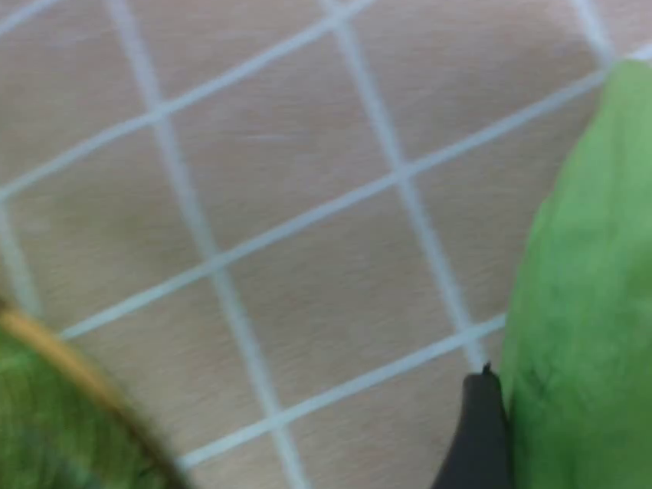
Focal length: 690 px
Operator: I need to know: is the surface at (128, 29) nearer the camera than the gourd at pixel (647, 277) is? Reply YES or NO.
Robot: NO
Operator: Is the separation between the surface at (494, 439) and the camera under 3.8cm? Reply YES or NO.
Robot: NO
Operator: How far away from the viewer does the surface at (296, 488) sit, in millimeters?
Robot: 158mm
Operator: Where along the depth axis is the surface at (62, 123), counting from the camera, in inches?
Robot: 7.1in
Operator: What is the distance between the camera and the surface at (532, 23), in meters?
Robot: 0.147m
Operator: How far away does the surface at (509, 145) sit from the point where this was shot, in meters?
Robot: 0.148m
